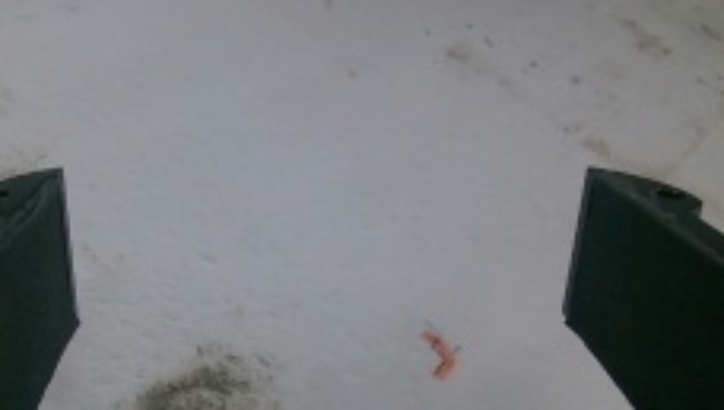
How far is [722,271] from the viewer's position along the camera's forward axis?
0.081m

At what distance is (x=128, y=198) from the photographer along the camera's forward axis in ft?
0.523

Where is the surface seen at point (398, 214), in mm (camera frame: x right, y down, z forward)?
(8, 2, 176)

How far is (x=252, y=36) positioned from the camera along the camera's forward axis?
0.213m

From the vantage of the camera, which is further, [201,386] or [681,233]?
[201,386]

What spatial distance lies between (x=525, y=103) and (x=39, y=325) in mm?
170

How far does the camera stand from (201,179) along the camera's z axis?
0.555 feet

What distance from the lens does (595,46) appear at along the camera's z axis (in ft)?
0.827

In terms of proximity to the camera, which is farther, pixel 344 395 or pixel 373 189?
pixel 373 189

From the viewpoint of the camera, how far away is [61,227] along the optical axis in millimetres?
93

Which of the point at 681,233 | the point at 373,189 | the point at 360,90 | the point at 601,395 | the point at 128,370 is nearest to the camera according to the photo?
the point at 681,233

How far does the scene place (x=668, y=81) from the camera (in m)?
0.247

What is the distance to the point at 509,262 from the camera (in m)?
0.174

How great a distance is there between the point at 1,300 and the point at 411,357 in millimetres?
94

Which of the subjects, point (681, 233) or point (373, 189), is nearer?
point (681, 233)

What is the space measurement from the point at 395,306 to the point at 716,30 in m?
0.194

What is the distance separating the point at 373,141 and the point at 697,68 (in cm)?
13.2

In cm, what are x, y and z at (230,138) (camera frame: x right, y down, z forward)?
(-3.6, -1.8, 18.1)

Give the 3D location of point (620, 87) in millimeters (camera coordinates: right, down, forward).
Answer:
(82, -38, 238)

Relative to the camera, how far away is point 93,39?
0.640 feet

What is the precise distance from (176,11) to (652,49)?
166 mm

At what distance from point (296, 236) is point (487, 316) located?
0.154 ft

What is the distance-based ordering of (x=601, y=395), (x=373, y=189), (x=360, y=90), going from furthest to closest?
(x=360, y=90) → (x=373, y=189) → (x=601, y=395)
